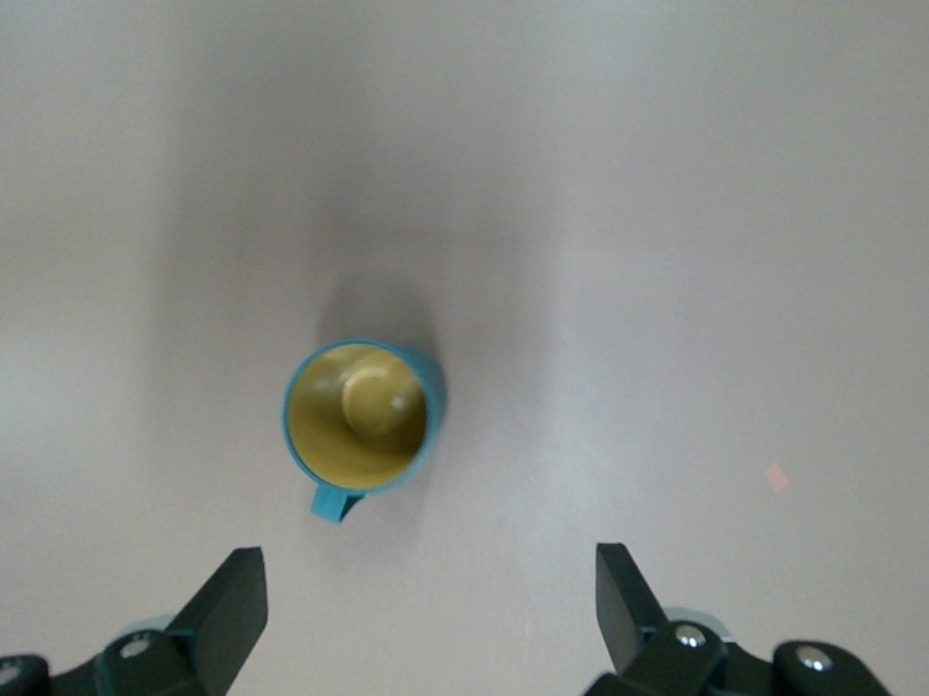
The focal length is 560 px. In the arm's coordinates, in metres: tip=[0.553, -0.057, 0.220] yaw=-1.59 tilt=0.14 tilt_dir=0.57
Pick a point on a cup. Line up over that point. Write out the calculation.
Cup: pixel (362, 418)
Spot straight below the gripper: (474, 437)
Gap right in the picture ≈ -0.076 m
Gap up in the picture ≈ 0.014 m
Picture right, in the arm's axes = (cos(yaw), sin(yaw)) = (cos(-1.59), sin(-1.59)) = (-0.019, -1.000)
Picture up, in the arm's axes = (-sin(yaw), cos(yaw)) = (1.000, -0.019)
Move = gap right × picture right + gap up × picture up = -0.076 × (-0.019, -1.000) + 0.014 × (1.000, -0.019) = (0.015, 0.076) m
Target = tip + move = (0.553, -0.057) + (0.015, 0.076) = (0.568, 0.019) m
Length of the move = √(0.015² + 0.076²) = 0.077 m
Lined up already (within 0.02 m)? 0.077 ≥ 0.02, so no
